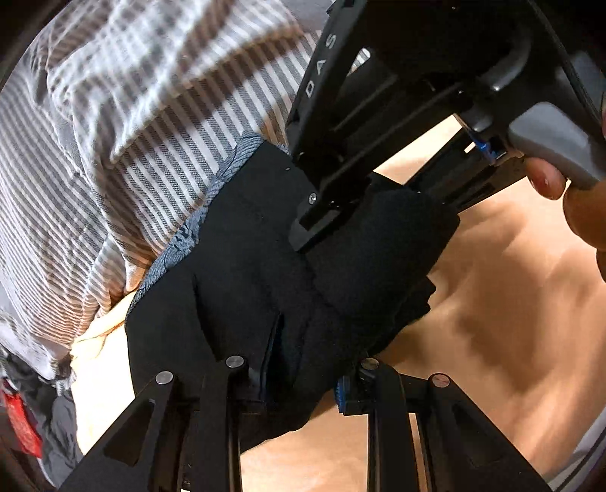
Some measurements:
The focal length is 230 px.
I want to know how far the grey-and-white striped shirt seen at (133,133) is from the camera. (in cm) Use a full sentence. The grey-and-white striped shirt seen at (133,133) has a depth from the camera of 18.8 cm.
So how far away from us is the spot at pixel (186,405) in this picture? (in cm) Use a full sentence. The distance from the camera to the spot at pixel (186,405) is 6.2 cm.
I need to know which is nearer the camera, the spot at pixel (350,356) or the spot at pixel (229,70). Use a full sentence. Between the spot at pixel (229,70) and the spot at pixel (350,356), the nearer to the camera turns out to be the spot at pixel (350,356).
From the camera, how far is the spot at pixel (122,348)? (in cm) Use a full sentence. The estimated depth of the spot at pixel (122,348) from the camera is 27.0 cm.
How much more distant from the viewpoint is the spot at pixel (139,130) than the spot at pixel (264,452)? (in cm) Use a full sentence. Subtracting the depth of the spot at pixel (264,452) from that of the spot at pixel (139,130) gives 5.8 cm.
Compute the depth of the spot at pixel (205,434) in camera coordinates. (in cm) Use a full sentence. The spot at pixel (205,434) sits 4.4 cm from the camera.
I'm wondering how far the spot at pixel (264,452) is from the grey-and-white striped shirt seen at (133,133). (in cm) Use a full sentence. The 3D distance between the grey-and-white striped shirt seen at (133,133) and the spot at pixel (264,452) comes to 34.6 cm.
what's the real distance the spot at pixel (350,356) to the spot at pixel (186,405)
(in cm) Use a full sentence. The straight-line distance between the spot at pixel (350,356) and the spot at pixel (186,405) is 6.5 cm.
